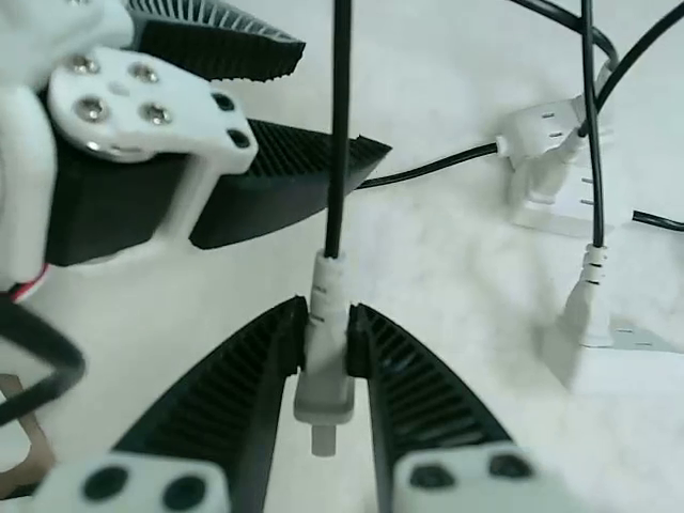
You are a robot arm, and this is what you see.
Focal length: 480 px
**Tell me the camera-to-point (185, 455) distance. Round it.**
approximately 8 centimetres

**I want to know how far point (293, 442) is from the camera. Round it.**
approximately 20 centimetres

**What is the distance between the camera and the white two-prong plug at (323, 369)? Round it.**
approximately 13 centimetres

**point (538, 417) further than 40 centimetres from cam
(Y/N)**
N

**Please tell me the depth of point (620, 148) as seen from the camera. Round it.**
approximately 26 centimetres

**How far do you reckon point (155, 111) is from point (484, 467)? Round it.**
approximately 9 centimetres

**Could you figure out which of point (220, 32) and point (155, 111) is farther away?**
point (220, 32)

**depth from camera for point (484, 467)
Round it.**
approximately 8 centimetres

